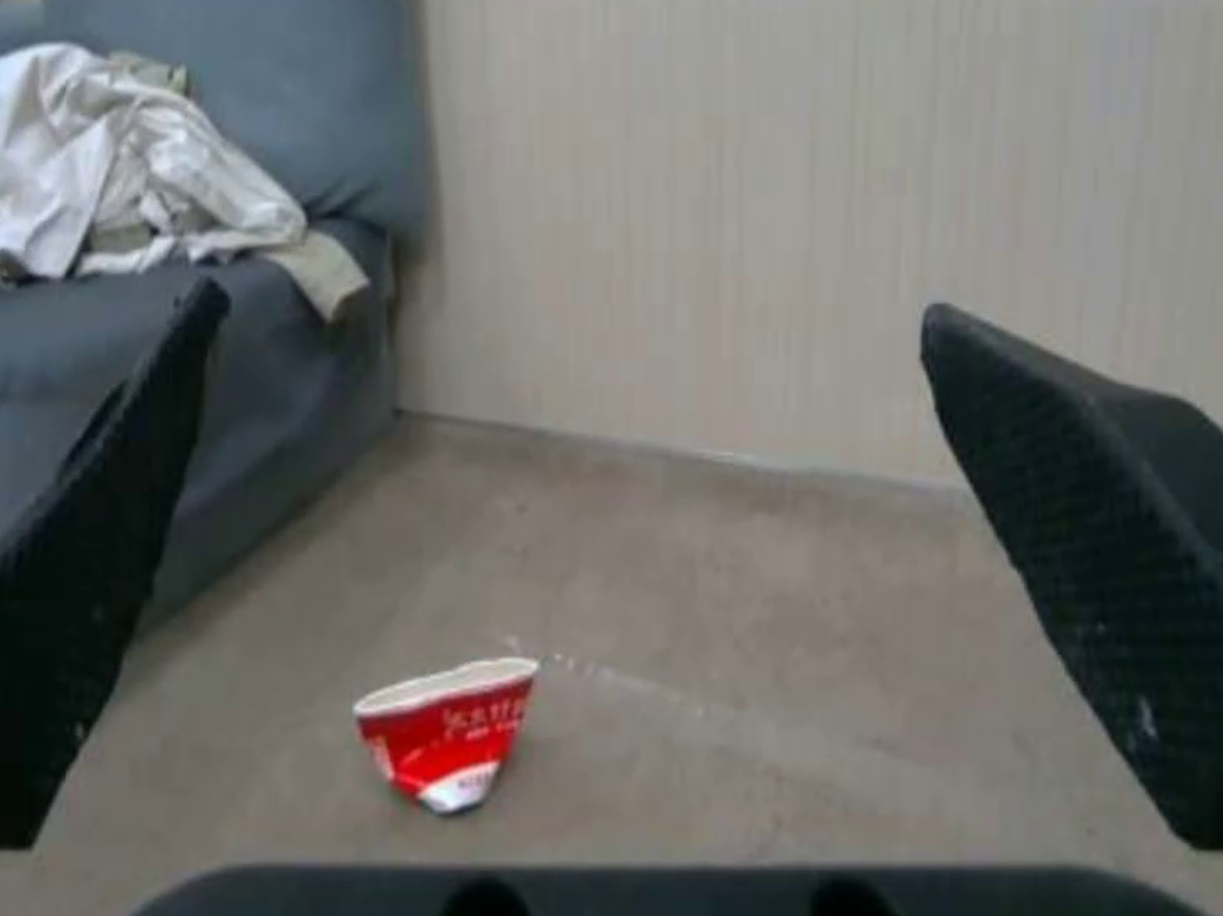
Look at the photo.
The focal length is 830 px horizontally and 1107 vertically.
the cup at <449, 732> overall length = 13 cm
